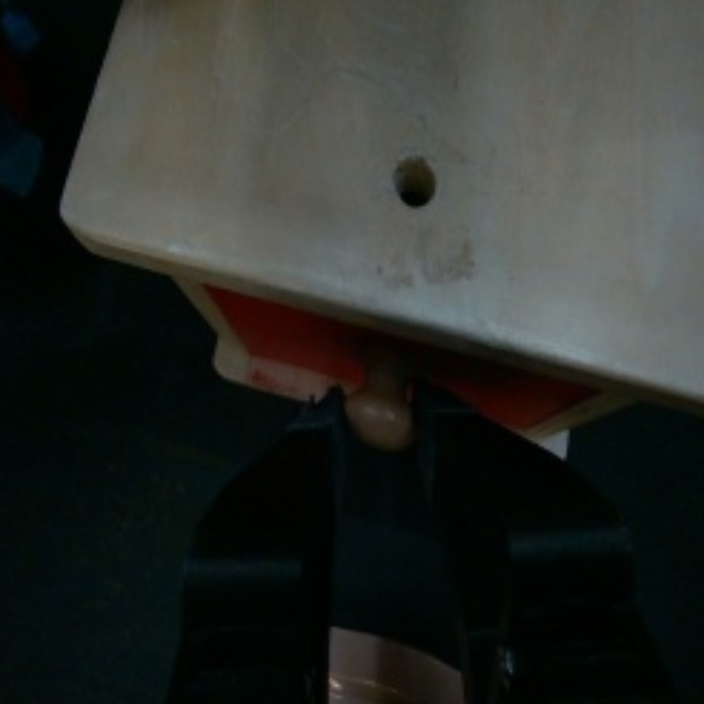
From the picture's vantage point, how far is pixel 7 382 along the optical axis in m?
0.208

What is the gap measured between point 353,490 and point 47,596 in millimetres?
132

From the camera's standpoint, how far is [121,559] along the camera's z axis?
19.0 cm

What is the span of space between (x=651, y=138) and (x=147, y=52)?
0.113 metres

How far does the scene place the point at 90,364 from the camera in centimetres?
20.8

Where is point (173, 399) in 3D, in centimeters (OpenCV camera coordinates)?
(-8.0, 1.6, 20.3)

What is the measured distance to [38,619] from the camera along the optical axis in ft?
0.612

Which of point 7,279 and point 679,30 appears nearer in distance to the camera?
point 679,30

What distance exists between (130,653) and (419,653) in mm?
116

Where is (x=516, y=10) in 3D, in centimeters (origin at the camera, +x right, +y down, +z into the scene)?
(3.8, -5.9, 10.2)

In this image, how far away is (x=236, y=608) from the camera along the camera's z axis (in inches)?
2.77

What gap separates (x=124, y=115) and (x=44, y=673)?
6.93 inches

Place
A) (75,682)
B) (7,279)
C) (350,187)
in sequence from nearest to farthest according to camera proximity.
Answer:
(350,187) → (75,682) → (7,279)

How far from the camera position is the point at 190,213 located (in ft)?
0.313

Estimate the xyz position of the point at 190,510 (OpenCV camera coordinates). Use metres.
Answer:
(-0.069, 0.051, 0.192)

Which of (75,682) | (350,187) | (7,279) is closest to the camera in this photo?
(350,187)

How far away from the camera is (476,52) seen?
3.94 inches

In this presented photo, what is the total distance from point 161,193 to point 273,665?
0.074m

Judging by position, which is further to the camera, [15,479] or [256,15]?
[15,479]

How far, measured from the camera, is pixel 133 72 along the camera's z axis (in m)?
0.102

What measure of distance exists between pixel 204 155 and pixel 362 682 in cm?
14.9

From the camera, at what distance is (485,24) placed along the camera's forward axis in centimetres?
10.1
